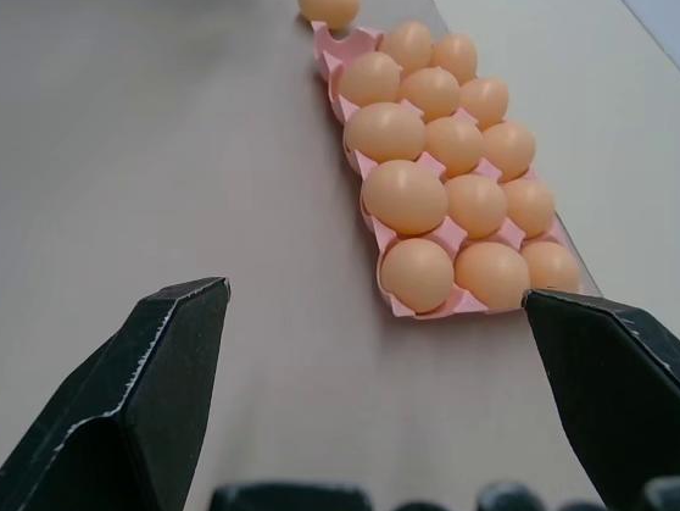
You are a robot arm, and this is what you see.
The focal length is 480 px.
In this picture, how far from the camera is point column 317, row 0?
A. 1.946 metres
B. 0.368 metres
C. 1.116 metres
D. 0.641 metres
B
How far does the camera sit from point column 385, row 233?
A. 0.479 metres
B. 0.141 metres
C. 0.260 metres
D. 0.077 metres
C
How distant is point column 449, row 242 from point column 433, row 112?
A. 0.060 metres
B. 0.107 metres
C. 0.034 metres
B
How far is point column 317, row 0 located from point column 641, row 346?
A. 0.370 metres
B. 0.177 metres
C. 0.772 metres
D. 1.611 metres
A
What is the distance between point column 305, row 66 and point column 385, row 233, measured point to point?
A. 0.048 metres
B. 0.114 metres
C. 0.074 metres
D. 0.177 metres
D
Between point column 433, row 112 and point column 641, row 346, which is further from where the shot was taken?
A. point column 641, row 346
B. point column 433, row 112
B
Work out which of point column 305, row 66 and point column 449, row 242 is closer to the camera.
A. point column 449, row 242
B. point column 305, row 66
A
